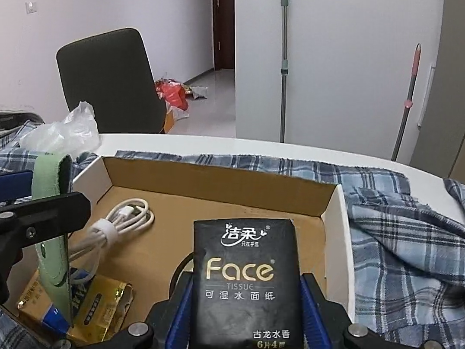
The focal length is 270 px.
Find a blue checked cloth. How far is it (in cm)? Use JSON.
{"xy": [431, 251], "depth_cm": 17.9}
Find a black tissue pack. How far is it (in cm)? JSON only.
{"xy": [244, 287], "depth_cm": 10.7}
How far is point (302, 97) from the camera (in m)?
1.175
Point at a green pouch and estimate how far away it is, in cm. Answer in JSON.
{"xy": [52, 263], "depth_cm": 11.5}
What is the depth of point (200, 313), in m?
0.101
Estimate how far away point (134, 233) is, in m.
0.224
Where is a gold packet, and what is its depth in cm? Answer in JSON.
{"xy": [103, 307], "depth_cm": 15.0}
